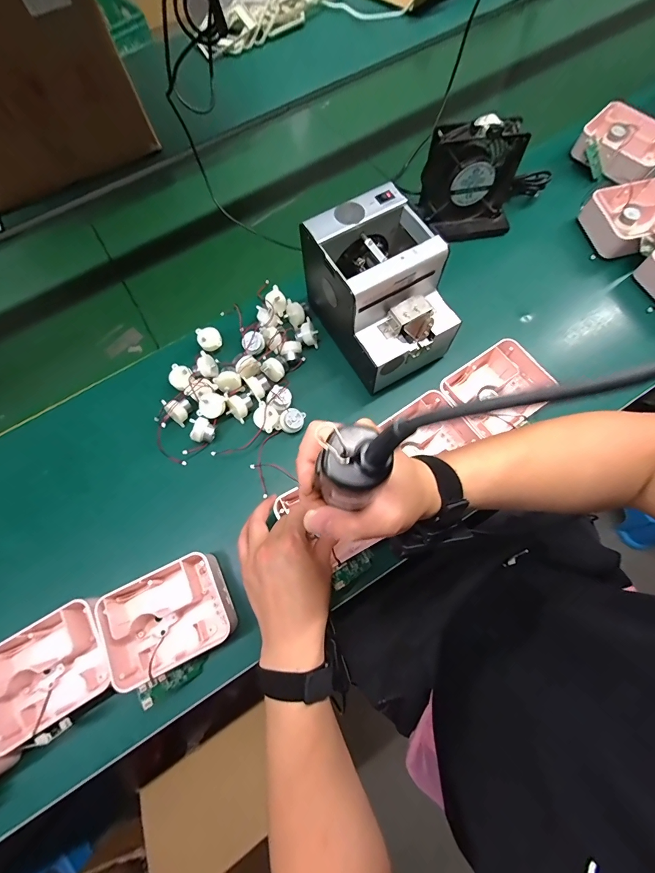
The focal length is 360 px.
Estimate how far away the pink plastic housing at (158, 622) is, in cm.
39.6
